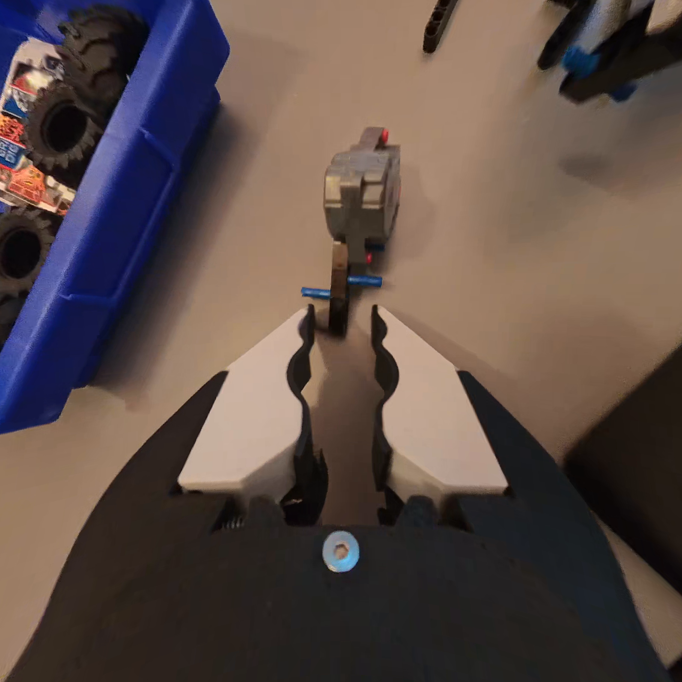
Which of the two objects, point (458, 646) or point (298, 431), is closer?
point (458, 646)

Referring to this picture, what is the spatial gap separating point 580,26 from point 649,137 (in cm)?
6.7

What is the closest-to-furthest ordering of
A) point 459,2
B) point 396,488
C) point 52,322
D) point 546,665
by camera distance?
1. point 546,665
2. point 396,488
3. point 52,322
4. point 459,2

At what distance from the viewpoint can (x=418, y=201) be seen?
15.6cm

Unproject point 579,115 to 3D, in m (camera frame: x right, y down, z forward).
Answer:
(0.116, -0.109, 0.146)

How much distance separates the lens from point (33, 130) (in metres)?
0.165

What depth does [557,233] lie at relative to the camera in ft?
0.471

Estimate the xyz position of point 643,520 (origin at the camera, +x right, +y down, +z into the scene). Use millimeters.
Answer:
(113, 67, 112)

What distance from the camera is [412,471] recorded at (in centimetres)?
6.6

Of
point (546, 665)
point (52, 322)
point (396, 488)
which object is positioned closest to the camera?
point (546, 665)

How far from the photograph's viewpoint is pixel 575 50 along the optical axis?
8.5cm

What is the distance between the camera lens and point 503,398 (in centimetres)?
14.1

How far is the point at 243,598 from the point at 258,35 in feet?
0.848

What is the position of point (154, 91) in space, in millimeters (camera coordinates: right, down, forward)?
(-77, -103, 126)

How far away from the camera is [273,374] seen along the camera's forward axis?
0.302ft

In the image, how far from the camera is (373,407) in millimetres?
151

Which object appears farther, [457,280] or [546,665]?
[457,280]

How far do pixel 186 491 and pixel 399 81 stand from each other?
0.208 m

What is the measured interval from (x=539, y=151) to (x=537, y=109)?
0.072 ft

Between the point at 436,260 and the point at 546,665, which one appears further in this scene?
the point at 436,260

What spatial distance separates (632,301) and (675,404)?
1.81 inches

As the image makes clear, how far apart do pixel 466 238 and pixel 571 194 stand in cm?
5.1

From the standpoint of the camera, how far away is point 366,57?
167 millimetres
